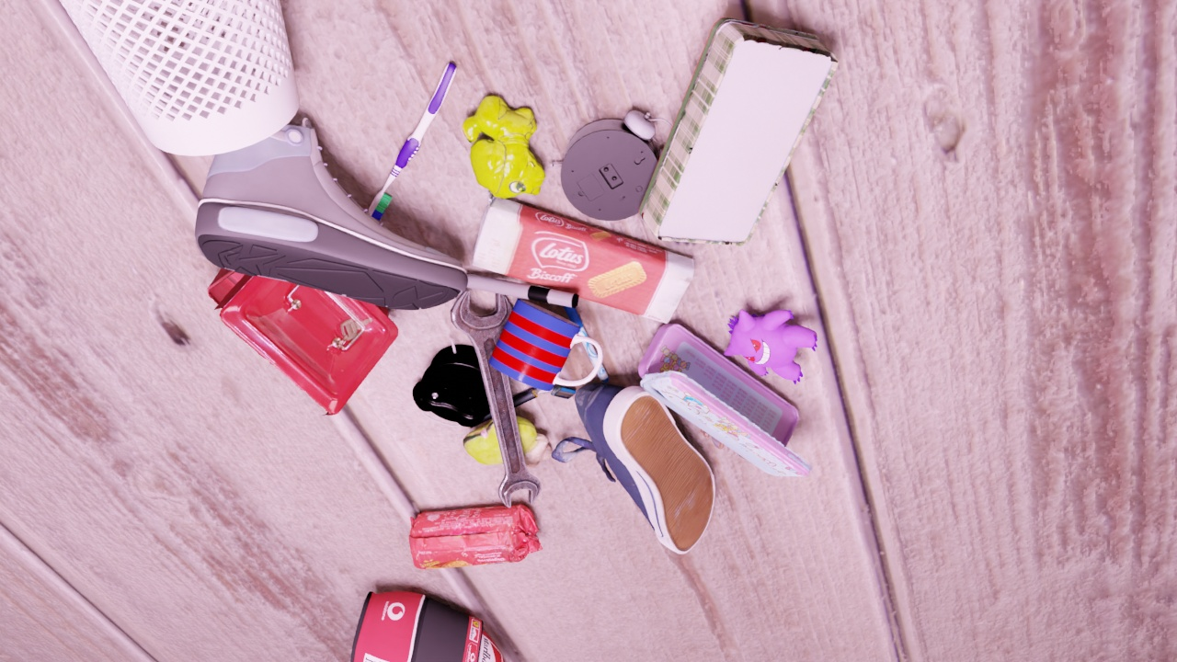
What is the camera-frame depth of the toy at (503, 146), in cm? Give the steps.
Edges: (497, 94), (497, 197)
Actual size across the line of sight ≈ 9.9 cm
Apparent size = 197 - 94 = 103 px
Focal length ≈ 840 px
Distance from the camera = focal length * actual size / apparent size = 840 * 9.9 / 103 = 80.7 cm
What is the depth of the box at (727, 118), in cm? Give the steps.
Edges: (781, 28), (695, 243)
Actual size across the line of sight ≈ 21.1 cm
Apparent size = sqrt((781 - 695)^2 + (243 - 28)^2) = 232 px
Distance from the camera = focal length * actual size / apparent size = 840 * 21.1 / 232 = 76.4 cm
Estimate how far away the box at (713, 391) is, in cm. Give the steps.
Edges: (645, 351), (810, 469)
Actual size across the line of sight ≈ 22.3 cm
Apparent size = sqrt((810 - 645)^2 + (469 - 351)^2) = 203 px
Distance from the camera = focal length * actual size / apparent size = 840 * 22.3 / 203 = 92.3 cm
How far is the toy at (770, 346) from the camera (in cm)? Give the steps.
Edges: (725, 350), (816, 349)
Actual size across the line of sight ≈ 9.9 cm
Apparent size = sqrt((816 - 725)^2 + (350 - 349)^2) = 91 px
Distance from the camera = focal length * actual size / apparent size = 840 * 9.9 / 91 = 91.4 cm
